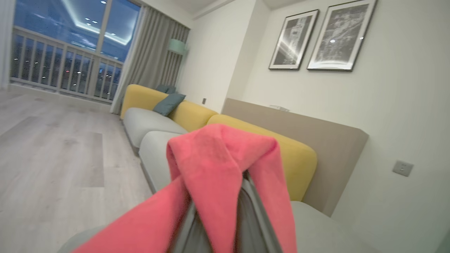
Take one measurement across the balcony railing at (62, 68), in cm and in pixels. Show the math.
True size: about 88.6 cm
Opposite edges: (57, 91), (69, 43)
Apparent size = sqrt((69 - 57)^2 + (91 - 43)^2) = 49 px
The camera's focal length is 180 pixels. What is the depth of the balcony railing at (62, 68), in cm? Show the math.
Distance from the camera = focal length * true size / apparent size = 180 * 88.6 / 49 = 325.5 cm
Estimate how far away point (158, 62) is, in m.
3.66
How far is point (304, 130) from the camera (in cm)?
134.1
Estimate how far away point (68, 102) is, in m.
3.06
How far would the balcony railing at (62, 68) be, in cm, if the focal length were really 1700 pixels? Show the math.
Distance from the camera = focal length * true size / apparent size = 1700 * 88.6 / 49 = 3073.9 cm
